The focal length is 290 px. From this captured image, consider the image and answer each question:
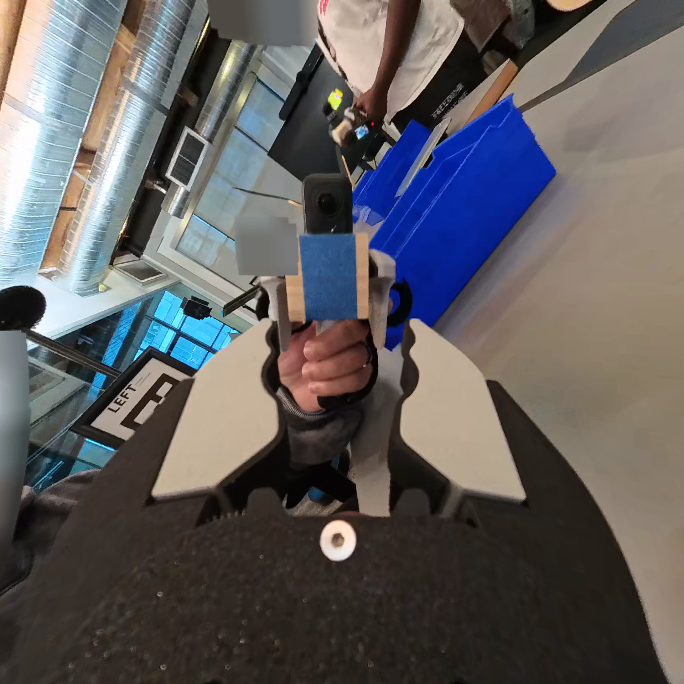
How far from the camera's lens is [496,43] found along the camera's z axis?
4.259ft

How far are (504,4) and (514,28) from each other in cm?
89.9

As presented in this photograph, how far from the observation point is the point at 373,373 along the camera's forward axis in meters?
0.27

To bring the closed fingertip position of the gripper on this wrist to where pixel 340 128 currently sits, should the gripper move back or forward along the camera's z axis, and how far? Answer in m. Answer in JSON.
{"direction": "forward", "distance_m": 0.849}

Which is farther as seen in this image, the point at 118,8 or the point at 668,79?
the point at 118,8

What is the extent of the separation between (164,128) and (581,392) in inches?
194.10

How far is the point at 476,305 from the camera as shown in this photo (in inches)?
13.04

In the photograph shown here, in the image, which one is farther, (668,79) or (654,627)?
(668,79)

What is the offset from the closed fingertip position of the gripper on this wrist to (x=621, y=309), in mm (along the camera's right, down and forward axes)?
(189, -13, 50)

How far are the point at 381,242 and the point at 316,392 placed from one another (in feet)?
1.24

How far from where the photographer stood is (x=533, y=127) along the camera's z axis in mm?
448

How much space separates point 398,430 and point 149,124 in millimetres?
3927

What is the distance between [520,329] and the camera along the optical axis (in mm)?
258

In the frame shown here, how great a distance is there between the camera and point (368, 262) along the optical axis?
0.13 m

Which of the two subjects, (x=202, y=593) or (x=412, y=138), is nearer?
(x=202, y=593)

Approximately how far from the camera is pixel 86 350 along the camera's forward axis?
3.82 meters

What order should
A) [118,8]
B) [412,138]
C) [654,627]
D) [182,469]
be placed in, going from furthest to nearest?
[118,8]
[412,138]
[654,627]
[182,469]

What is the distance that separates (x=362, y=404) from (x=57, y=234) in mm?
4453

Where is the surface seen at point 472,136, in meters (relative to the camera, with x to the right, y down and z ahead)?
(0.177, -0.277, 0.387)

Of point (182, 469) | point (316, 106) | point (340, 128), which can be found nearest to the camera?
point (182, 469)

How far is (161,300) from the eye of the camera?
487.6 centimetres

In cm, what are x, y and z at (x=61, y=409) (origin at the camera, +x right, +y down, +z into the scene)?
(-326.2, 78.8, 333.3)

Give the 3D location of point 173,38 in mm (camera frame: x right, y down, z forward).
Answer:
(-1432, -2580, 2441)

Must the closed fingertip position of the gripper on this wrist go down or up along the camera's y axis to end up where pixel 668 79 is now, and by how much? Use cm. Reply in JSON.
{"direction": "up", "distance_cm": 23.3}

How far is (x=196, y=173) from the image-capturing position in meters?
3.90

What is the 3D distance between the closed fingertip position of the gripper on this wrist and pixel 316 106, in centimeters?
415.1

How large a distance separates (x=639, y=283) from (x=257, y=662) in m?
0.27
